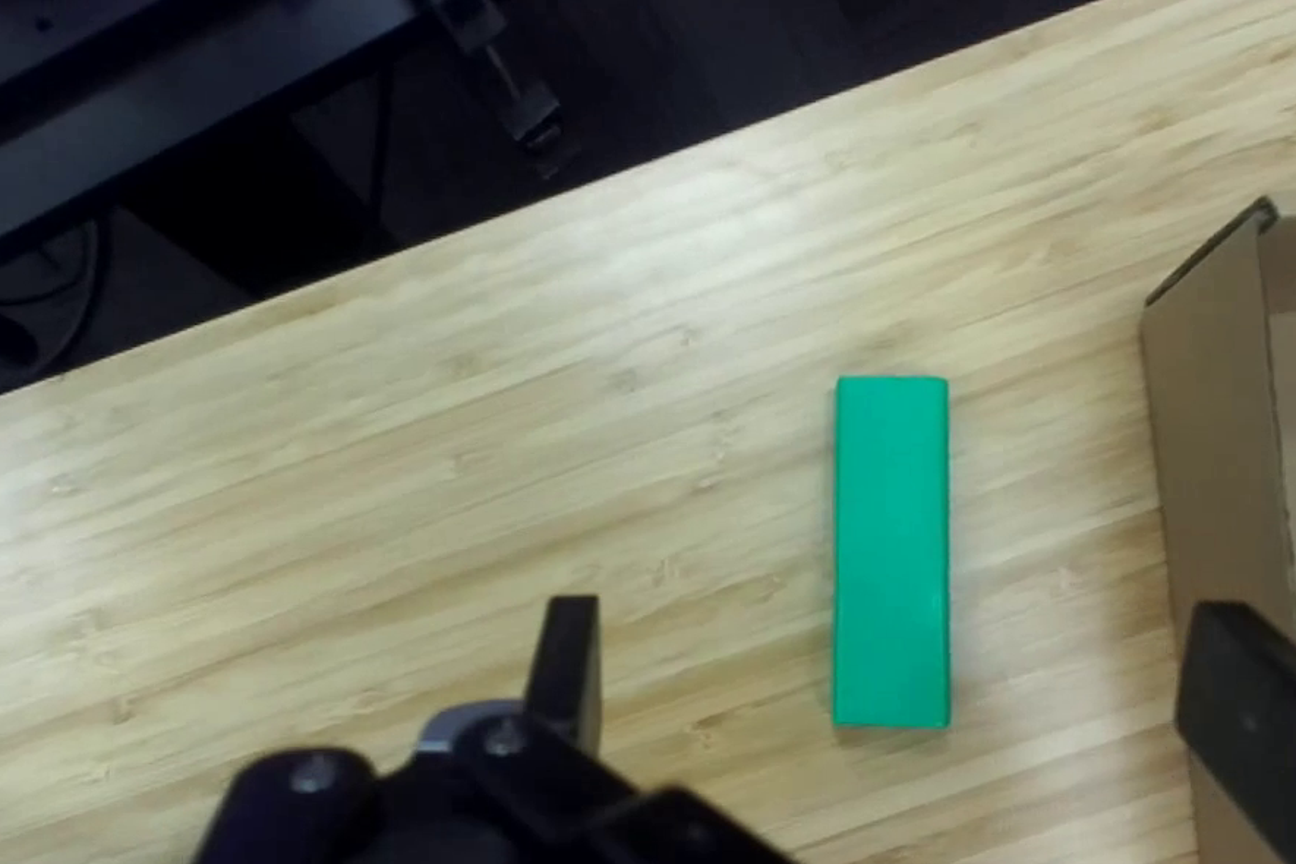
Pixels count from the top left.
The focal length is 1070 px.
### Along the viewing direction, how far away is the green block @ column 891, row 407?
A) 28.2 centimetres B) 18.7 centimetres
A)

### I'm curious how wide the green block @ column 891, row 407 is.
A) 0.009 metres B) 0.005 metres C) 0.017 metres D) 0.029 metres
D)

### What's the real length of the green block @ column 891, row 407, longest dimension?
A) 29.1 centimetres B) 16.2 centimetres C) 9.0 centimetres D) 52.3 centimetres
C)

